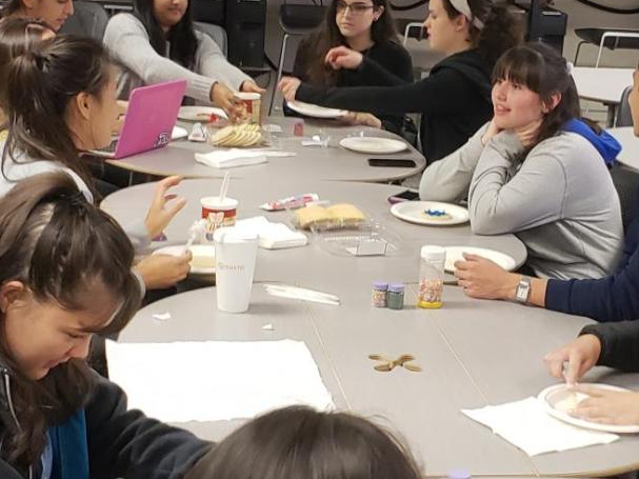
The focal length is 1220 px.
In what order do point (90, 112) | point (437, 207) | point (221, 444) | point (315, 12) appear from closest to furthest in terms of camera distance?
point (221, 444) → point (90, 112) → point (437, 207) → point (315, 12)

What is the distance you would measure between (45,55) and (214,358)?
94cm

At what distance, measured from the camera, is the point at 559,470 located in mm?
2000

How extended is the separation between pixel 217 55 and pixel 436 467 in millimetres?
3538

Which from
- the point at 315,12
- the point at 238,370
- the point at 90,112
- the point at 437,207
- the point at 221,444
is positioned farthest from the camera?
the point at 315,12

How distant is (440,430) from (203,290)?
85cm

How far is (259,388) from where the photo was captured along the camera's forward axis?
7.34ft

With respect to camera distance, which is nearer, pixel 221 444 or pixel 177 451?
pixel 221 444

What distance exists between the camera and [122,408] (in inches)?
78.4

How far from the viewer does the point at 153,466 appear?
76.9 inches

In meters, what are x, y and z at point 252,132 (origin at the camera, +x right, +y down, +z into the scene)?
(-0.24, -0.38, 4.40)

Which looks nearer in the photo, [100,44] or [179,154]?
[100,44]

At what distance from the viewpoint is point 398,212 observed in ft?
11.7

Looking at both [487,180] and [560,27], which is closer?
[487,180]

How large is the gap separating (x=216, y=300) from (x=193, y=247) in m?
0.36

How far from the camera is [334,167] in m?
4.20

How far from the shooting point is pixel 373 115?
16.8 feet

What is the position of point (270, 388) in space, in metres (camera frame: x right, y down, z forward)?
(-0.09, 0.27, 2.24)

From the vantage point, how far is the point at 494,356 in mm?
2490

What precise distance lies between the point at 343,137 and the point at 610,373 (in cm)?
240

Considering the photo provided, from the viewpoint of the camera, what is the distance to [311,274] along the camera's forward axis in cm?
296

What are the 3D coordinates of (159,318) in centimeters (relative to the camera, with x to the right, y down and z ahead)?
(-34, 17, 257)

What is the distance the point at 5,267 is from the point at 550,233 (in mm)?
1996
